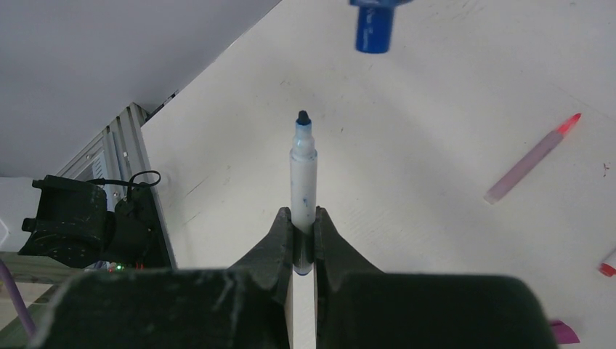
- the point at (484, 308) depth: 0.032 m
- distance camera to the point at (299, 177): 0.101 m
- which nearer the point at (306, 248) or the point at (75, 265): the point at (306, 248)
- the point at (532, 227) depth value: 0.253 m
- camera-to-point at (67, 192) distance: 0.339 m
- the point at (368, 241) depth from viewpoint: 0.306 m
